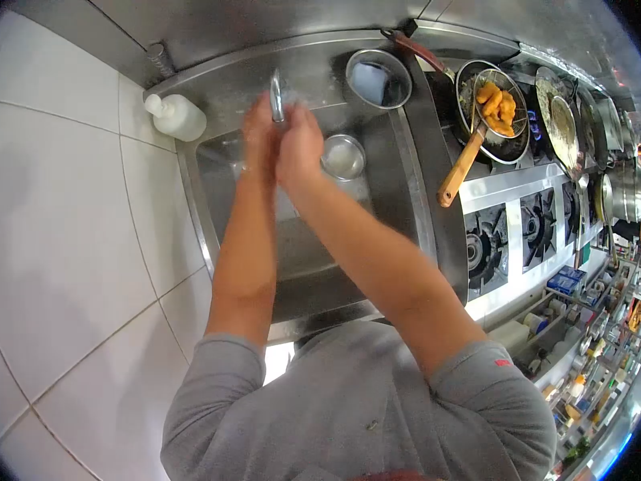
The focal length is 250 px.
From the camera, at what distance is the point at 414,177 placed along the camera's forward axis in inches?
23.39

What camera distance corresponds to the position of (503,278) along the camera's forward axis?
717 mm

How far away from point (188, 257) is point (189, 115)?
0.315m

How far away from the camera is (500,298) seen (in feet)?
5.990

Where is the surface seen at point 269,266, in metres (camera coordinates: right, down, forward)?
(-0.082, 0.042, 0.387)

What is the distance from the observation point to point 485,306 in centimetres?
184.0

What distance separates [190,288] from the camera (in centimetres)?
45.6

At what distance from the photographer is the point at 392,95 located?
0.507 meters

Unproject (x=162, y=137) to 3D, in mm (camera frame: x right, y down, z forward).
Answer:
(-366, -240, 451)

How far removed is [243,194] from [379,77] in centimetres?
44.1

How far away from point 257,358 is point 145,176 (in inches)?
14.78

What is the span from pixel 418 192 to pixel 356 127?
37.9 centimetres

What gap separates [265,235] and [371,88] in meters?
0.424

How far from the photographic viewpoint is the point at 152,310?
0.317 metres

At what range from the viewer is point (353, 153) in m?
0.856

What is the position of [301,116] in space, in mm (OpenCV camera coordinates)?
(-30, -208, 376)

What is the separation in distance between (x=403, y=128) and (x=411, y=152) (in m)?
0.069

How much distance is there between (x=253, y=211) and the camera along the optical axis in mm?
378
